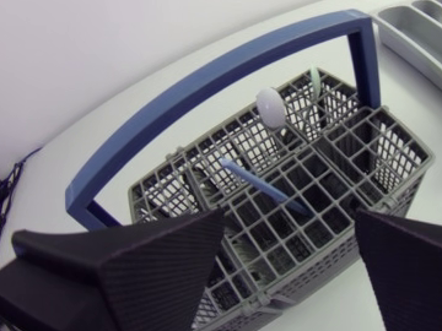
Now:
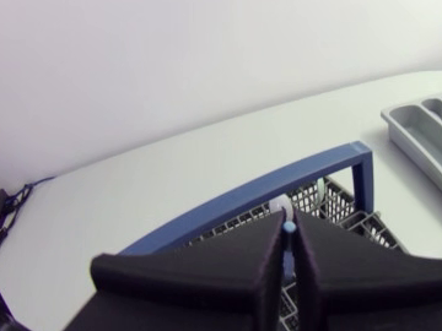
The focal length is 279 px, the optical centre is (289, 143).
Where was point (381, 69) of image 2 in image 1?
out of view
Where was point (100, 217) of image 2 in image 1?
hidden
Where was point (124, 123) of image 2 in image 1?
[101, 71]
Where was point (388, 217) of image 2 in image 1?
hidden
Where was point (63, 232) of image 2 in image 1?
[56, 198]
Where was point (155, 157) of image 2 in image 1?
[137, 98]
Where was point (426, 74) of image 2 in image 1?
out of view
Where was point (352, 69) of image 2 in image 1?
out of view
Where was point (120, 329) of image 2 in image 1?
on the gripper
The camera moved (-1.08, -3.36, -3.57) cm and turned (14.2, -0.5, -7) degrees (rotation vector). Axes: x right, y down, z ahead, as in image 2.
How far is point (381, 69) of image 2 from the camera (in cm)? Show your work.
Same point in image 1: out of view, so can't triangulate
Estimated depth ≈ 74.2 cm
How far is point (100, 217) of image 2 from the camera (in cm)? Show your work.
Same point in image 1: hidden, so can't triangulate
Estimated depth ≈ 44.6 cm
